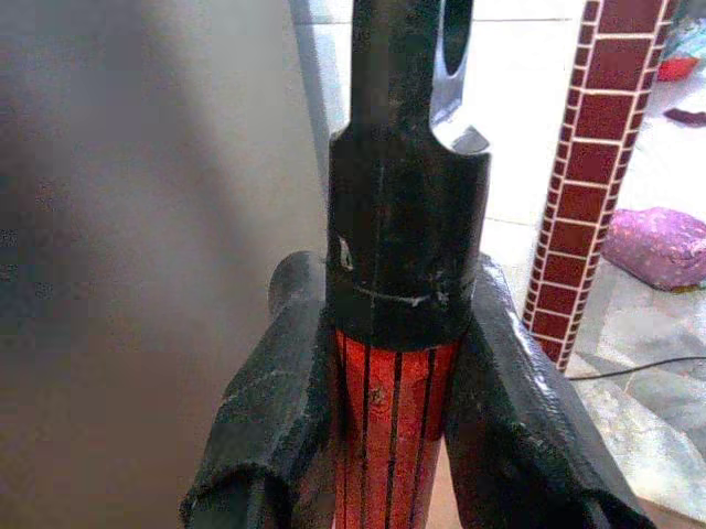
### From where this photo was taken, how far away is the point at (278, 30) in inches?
Approximately 18in.

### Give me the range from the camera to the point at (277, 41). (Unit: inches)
Close to 18in.

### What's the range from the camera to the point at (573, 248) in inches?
21in.

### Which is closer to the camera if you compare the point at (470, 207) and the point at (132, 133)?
The point at (470, 207) is closer to the camera.

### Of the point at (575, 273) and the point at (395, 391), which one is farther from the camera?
The point at (575, 273) is further away.

